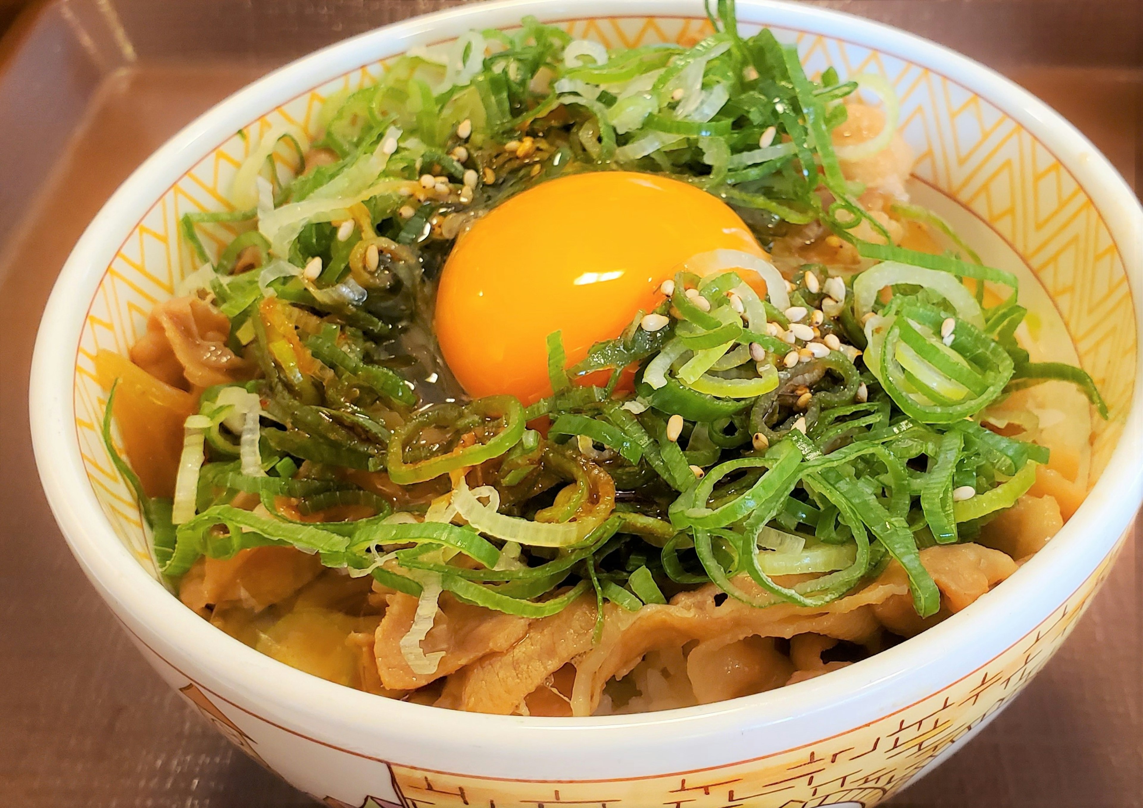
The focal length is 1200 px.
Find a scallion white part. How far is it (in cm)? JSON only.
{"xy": [914, 279], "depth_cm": 14.9}
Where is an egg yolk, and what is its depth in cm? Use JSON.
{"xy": [569, 272], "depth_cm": 15.2}
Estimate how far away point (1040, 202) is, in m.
0.163
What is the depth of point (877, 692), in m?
0.110
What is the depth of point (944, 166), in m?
0.180
